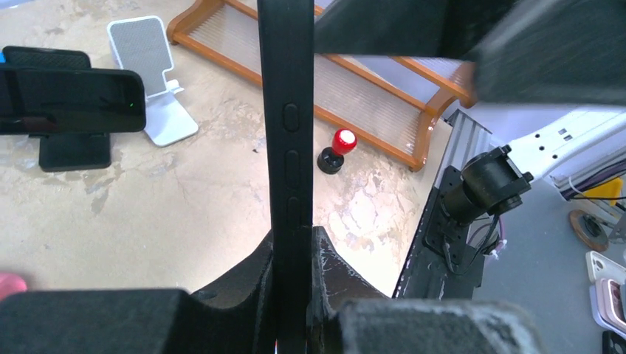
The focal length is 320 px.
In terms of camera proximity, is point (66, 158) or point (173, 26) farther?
point (173, 26)

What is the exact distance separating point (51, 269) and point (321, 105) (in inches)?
17.56

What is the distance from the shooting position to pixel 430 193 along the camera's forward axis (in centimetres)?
57.3

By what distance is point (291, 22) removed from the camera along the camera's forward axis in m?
0.07

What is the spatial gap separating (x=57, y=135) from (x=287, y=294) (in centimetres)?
42.3

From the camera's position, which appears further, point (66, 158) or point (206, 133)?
point (206, 133)

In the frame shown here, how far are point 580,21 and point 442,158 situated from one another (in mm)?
607

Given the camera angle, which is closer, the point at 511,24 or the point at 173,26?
the point at 511,24

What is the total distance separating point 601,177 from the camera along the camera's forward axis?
0.66m

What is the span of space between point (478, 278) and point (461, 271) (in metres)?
0.04

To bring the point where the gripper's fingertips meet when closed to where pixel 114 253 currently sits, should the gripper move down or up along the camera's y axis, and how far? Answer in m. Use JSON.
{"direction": "down", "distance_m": 0.056}

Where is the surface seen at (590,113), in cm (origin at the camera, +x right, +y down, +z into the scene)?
(34.4, -8.3, 39.4)

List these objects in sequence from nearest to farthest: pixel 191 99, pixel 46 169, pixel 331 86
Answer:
pixel 46 169
pixel 191 99
pixel 331 86

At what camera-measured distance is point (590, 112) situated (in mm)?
395

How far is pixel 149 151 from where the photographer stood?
1.390 ft

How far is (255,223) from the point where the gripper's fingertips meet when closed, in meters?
0.29

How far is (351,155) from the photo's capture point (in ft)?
1.82

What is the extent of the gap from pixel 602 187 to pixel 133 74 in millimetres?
897

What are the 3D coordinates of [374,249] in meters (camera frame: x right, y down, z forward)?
(0.084, 0.103, 0.469)

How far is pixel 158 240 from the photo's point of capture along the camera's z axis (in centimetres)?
36.9

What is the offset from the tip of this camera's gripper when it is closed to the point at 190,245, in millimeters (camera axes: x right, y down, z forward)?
(-145, 53, 231)

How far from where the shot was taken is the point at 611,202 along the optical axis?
70.6cm

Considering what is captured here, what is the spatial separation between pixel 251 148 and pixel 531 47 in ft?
1.47

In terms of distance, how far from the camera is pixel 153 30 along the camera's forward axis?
0.39 metres

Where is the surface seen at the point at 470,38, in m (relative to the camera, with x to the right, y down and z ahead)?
(0.075, -0.069, 0.154)

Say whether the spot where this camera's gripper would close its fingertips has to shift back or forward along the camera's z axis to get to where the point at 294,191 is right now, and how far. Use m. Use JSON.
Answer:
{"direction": "back", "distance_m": 0.066}

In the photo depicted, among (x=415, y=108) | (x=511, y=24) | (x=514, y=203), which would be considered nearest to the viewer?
(x=511, y=24)
